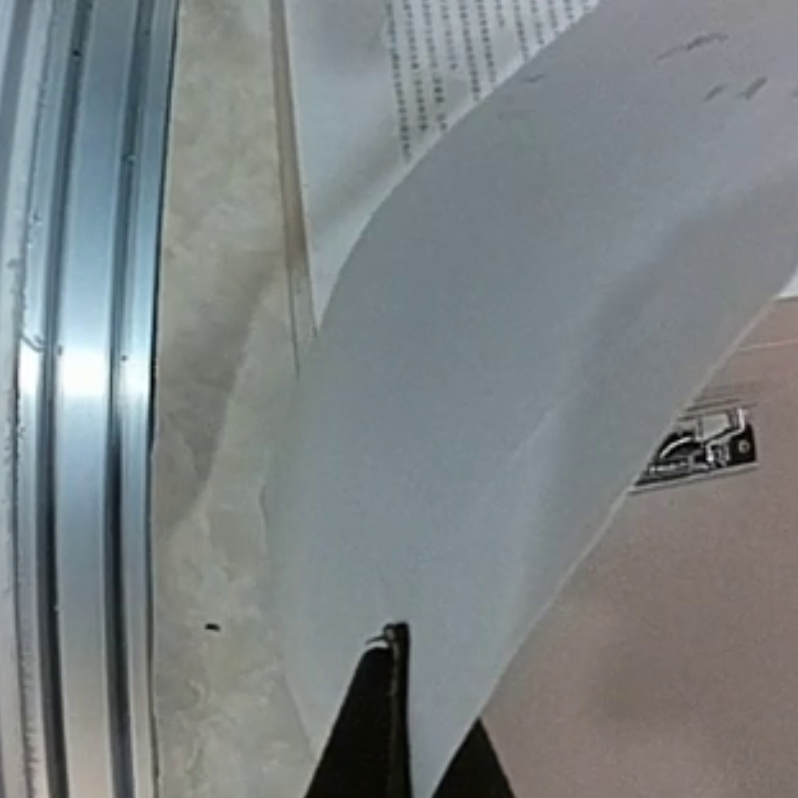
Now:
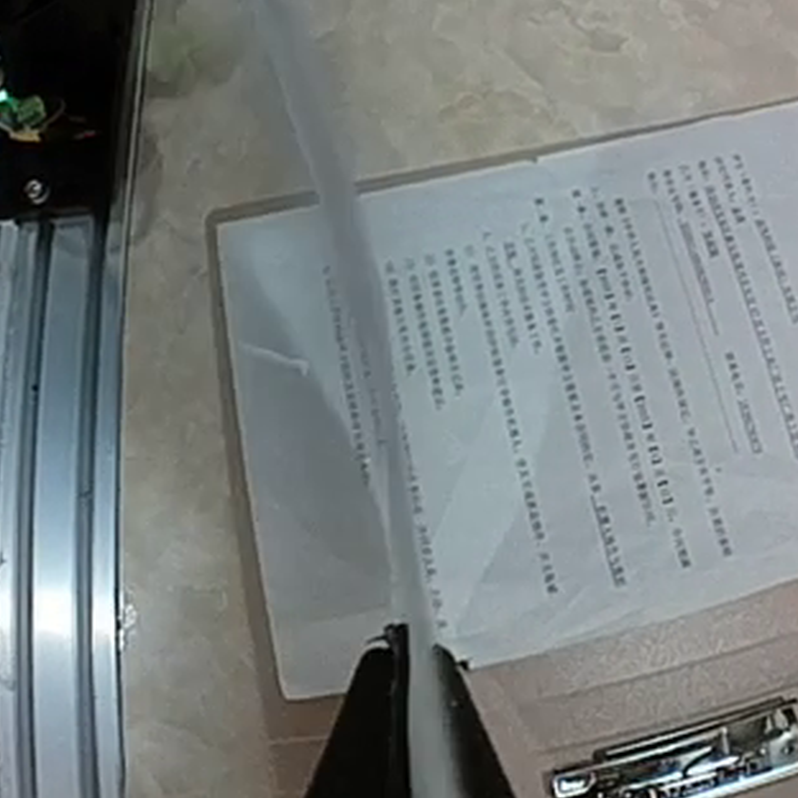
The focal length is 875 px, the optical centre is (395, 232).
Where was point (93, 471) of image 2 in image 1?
[138, 135]
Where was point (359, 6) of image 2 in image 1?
out of view
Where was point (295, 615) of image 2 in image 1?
[335, 277]
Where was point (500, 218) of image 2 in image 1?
out of view
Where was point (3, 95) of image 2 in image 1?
out of view
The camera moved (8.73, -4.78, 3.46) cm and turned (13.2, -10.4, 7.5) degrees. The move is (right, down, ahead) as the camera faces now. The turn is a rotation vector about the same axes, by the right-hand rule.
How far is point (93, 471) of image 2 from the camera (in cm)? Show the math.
Same point in image 1: (138, 135)
Lens distortion: too large to triangulate
Depth by eye ≈ 35.1 cm
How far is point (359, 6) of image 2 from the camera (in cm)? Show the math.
Same point in image 1: out of view, so can't triangulate
Depth by eye ≈ 44.4 cm
